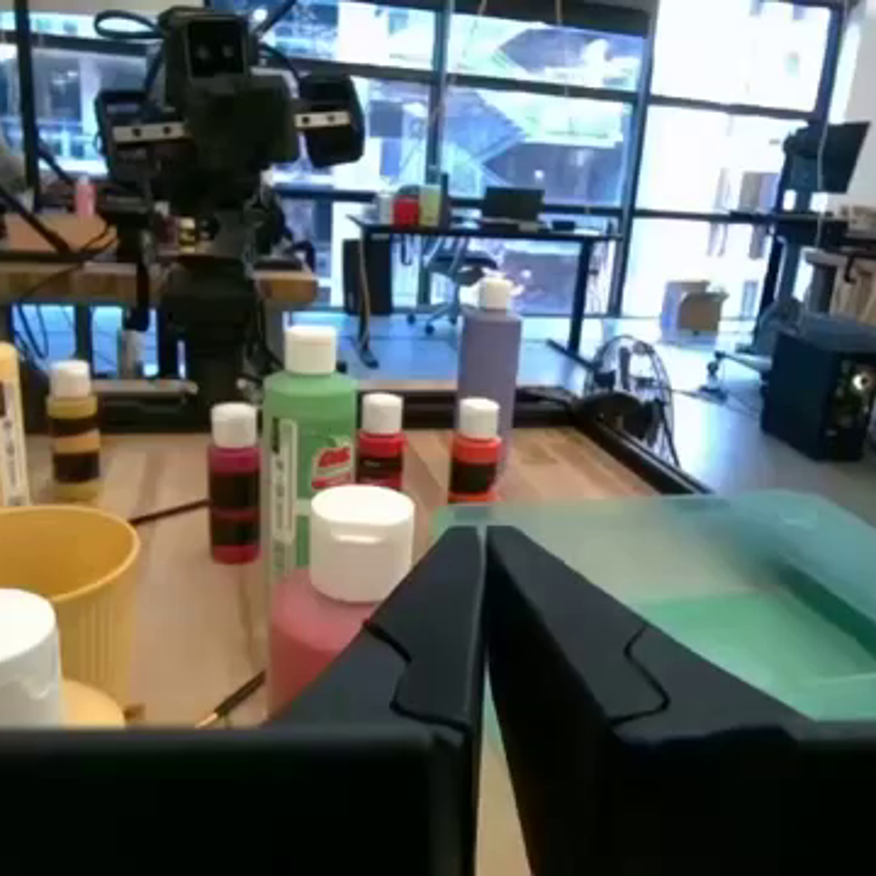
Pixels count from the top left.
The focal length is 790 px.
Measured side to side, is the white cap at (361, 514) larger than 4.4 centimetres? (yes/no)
No

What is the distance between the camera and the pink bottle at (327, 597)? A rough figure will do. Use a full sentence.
The pink bottle at (327, 597) sits 21 centimetres from the camera.

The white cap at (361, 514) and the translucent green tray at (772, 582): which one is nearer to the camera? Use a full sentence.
Of the white cap at (361, 514) and the translucent green tray at (772, 582), the lower depth value goes to the white cap.

